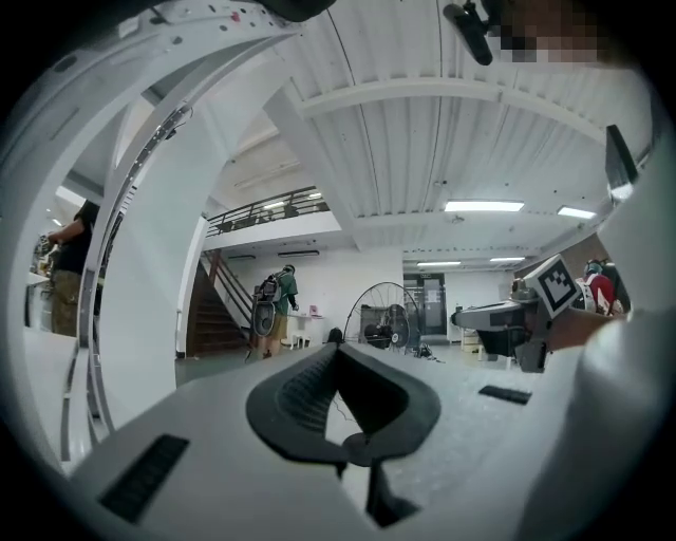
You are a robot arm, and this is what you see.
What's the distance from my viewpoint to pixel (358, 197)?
234.3 cm

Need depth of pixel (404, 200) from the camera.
230.5 cm

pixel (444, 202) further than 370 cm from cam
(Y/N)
N

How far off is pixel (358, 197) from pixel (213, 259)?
442.1 cm

